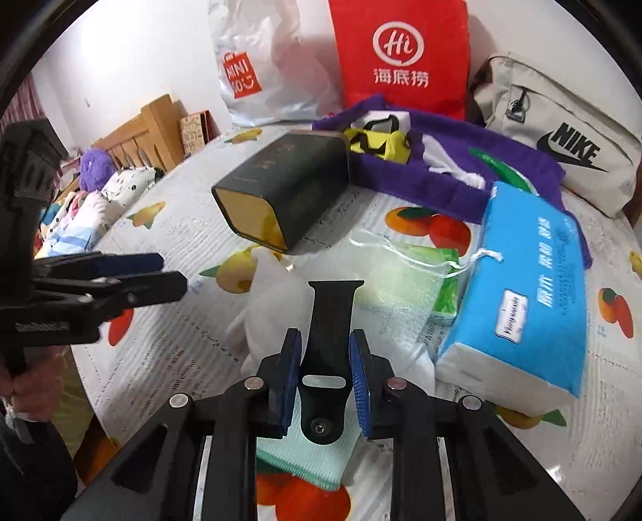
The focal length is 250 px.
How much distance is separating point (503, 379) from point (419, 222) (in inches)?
6.36

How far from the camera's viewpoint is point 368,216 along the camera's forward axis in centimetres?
23.2

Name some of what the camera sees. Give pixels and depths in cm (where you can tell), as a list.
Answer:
- black watch strap [330, 321]: 12.7 cm
- blue tissue pack [530, 289]: 9.6 cm
- mesh pouch [405, 272]
- purple towel [449, 172]
- white glove [272, 305]: 14.3 cm
- mint cloth [310, 454]: 10.3 cm

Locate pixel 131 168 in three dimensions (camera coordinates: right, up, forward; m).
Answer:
(-1.151, 0.579, 1.106)

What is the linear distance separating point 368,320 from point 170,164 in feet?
3.393

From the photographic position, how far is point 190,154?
31.83 inches

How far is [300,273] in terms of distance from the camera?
0.534 ft

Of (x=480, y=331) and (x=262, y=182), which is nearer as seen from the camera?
(x=480, y=331)

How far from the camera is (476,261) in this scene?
125 mm

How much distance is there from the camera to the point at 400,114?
30.2 cm

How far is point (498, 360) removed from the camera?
82 mm

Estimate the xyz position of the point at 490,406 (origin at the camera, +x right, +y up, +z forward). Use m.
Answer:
(0.107, -0.090, 0.108)

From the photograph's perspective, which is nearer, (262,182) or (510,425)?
(510,425)

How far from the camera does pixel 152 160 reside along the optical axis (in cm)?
93.7

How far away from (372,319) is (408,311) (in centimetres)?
2.2

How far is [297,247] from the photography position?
8.65 inches

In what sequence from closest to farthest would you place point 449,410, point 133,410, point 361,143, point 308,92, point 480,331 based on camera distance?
point 449,410, point 480,331, point 133,410, point 361,143, point 308,92

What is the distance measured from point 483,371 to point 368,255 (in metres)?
0.105
